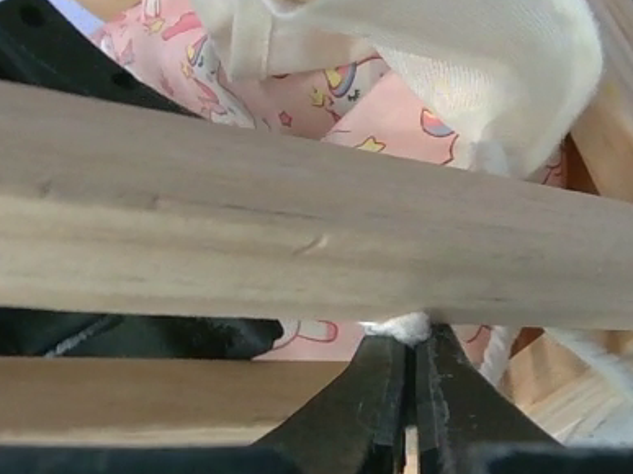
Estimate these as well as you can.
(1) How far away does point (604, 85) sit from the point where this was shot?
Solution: 6.9 in
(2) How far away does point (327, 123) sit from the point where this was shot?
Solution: 9.3 in
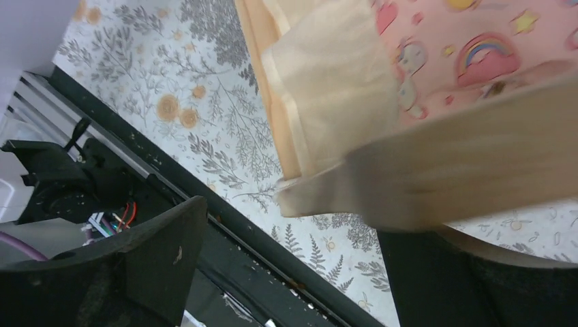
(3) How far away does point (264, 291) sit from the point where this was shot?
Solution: 14.5 in
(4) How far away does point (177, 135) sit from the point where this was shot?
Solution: 16.4 in
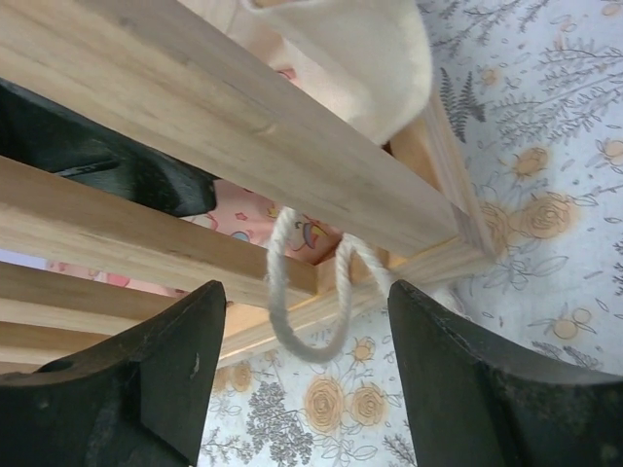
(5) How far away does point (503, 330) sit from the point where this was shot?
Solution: 9.9 in
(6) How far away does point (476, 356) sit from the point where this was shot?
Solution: 3.1 in
